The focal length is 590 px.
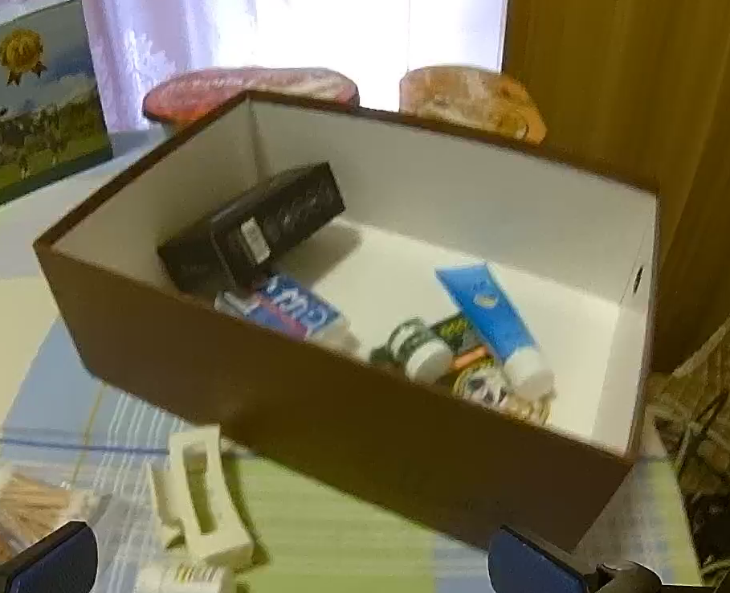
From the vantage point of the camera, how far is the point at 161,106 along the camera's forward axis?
0.532 metres

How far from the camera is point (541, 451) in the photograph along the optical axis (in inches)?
9.30

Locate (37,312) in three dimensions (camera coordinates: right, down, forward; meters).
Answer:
(-0.271, 0.007, 0.449)

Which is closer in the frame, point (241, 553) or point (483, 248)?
point (241, 553)

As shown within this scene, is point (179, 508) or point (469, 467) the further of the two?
point (179, 508)

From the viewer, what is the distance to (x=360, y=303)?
0.457 meters

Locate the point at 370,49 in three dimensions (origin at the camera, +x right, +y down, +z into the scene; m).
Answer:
(0.027, -0.617, 1.416)

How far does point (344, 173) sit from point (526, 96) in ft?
0.691

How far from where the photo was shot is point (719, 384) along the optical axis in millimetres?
817

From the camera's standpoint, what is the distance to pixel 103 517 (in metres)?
0.314

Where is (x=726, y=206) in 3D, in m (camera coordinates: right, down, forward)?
(0.538, -0.150, 0.775)

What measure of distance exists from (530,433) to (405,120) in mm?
287

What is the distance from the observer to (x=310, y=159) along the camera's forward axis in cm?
50.8

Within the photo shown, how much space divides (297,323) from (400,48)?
1217 mm

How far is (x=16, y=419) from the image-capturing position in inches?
14.49

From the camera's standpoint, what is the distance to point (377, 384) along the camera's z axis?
25.6cm

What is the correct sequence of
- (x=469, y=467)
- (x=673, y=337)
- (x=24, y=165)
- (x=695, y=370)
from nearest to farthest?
(x=469, y=467) → (x=24, y=165) → (x=695, y=370) → (x=673, y=337)

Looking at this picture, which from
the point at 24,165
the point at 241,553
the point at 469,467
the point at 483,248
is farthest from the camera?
the point at 24,165

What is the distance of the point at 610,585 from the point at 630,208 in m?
0.374

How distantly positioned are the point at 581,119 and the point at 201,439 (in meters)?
0.598

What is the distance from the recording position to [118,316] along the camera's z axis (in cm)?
32.2

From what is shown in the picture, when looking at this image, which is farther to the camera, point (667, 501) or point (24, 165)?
point (24, 165)

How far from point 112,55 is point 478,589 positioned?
1502 mm
